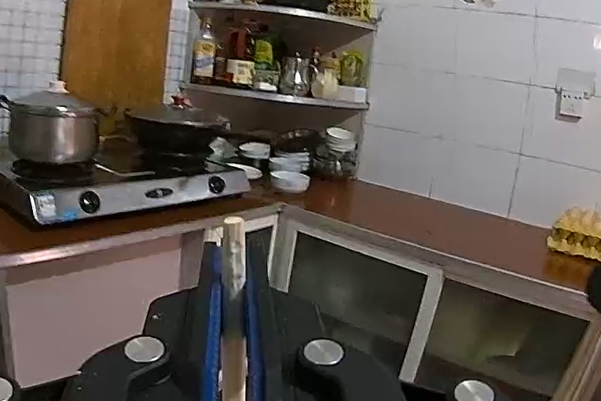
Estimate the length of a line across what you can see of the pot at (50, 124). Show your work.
Physical span ≈ 18.9 cm
Opposite edges: (42, 90), (62, 164)
Span in pixels = √((62 - 42)² + (164 - 90)²) = 77 px
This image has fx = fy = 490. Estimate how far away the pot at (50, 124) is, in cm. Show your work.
Distance = focal length · physical span / span in pixels = 490 · 18.9 / 77 = 120.3 cm
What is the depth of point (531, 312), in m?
1.019
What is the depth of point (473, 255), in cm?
114.9
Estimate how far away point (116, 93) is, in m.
1.643
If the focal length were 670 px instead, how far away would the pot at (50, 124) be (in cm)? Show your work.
Distance = focal length · physical span / span in pixels = 670 · 18.9 / 77 = 164.5 cm
